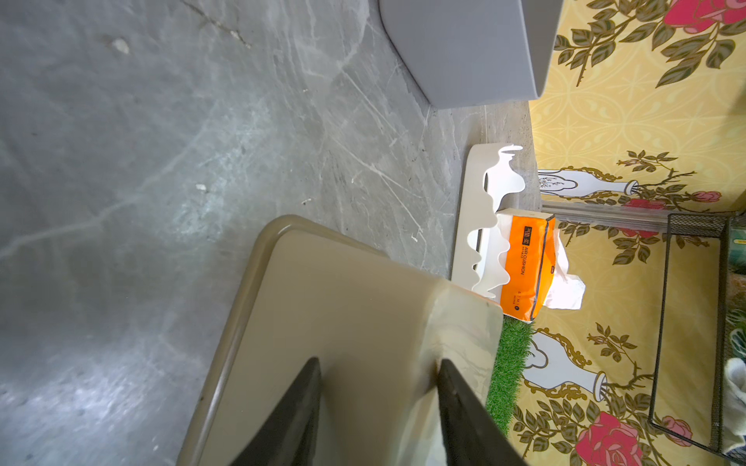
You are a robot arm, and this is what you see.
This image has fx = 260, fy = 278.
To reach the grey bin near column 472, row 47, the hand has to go right.
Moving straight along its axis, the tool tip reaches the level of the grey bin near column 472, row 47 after 13.4 centimetres.
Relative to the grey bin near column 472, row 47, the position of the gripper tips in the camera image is lower.
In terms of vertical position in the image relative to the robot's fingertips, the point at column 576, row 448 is further down.
